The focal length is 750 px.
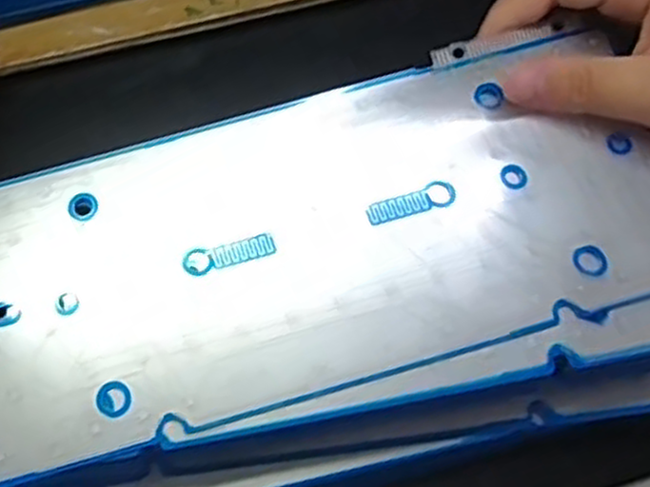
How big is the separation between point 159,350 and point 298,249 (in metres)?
0.064

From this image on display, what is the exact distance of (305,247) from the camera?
29.0cm

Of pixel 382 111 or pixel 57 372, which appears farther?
pixel 382 111

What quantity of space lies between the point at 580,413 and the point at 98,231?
19.8cm

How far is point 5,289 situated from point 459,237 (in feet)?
0.569

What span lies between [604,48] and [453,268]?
12.0 cm

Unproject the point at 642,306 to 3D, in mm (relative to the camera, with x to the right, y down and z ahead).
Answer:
(111, 21, 300)

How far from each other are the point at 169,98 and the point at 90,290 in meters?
0.160

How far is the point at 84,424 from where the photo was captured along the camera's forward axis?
259 millimetres

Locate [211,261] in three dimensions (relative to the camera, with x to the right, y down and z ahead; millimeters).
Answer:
(-44, 6, 284)

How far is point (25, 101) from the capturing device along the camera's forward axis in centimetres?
36.5

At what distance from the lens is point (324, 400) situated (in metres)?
0.278

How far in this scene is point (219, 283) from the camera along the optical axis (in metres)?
0.282

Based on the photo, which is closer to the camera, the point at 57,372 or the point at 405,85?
the point at 57,372

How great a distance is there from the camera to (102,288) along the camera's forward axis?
0.904 ft

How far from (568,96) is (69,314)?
0.688ft

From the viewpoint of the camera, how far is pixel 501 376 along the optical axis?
28.6cm

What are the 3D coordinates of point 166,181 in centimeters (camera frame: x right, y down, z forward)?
(-6.3, -2.5, 28.9)

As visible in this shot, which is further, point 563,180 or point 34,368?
point 563,180

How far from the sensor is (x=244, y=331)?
0.909 feet

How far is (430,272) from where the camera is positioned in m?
0.293
